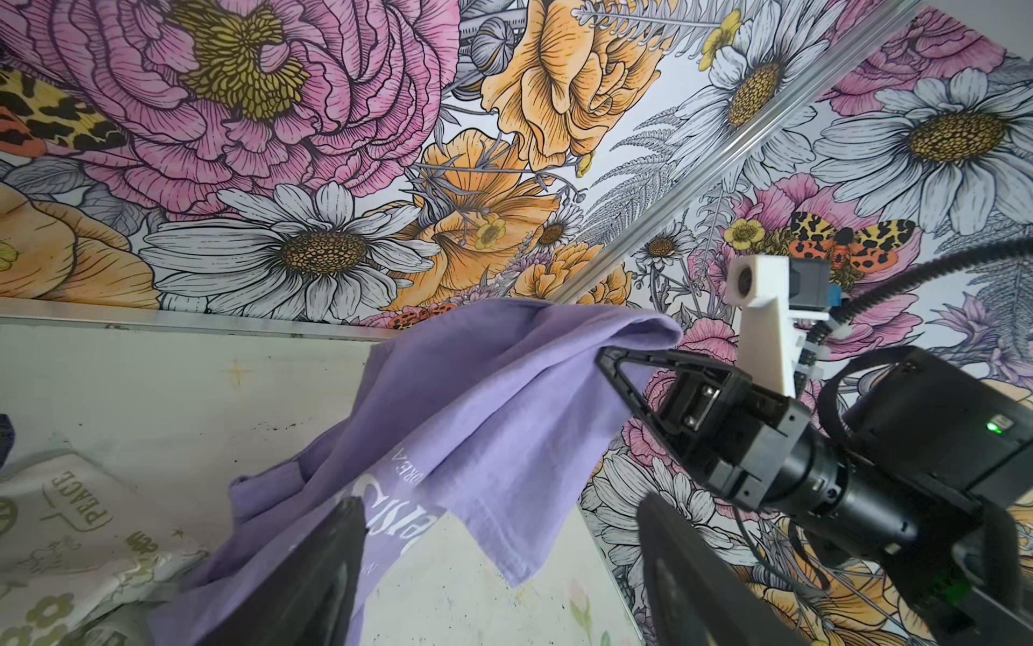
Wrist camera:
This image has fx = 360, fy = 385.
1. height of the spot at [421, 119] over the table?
~33.8 cm
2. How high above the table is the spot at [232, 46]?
~30.2 cm
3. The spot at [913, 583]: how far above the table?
~43.6 cm
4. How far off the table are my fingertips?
~38.3 cm
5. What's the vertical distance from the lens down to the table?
~45.4 cm
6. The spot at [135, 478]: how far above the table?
~0.0 cm
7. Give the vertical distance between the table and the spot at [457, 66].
~40.1 cm
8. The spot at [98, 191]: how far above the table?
~13.1 cm
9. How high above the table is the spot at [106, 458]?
~0.0 cm
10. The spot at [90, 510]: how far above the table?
~1.8 cm
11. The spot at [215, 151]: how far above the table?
~21.0 cm
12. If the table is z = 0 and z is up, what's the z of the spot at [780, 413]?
~44.0 cm
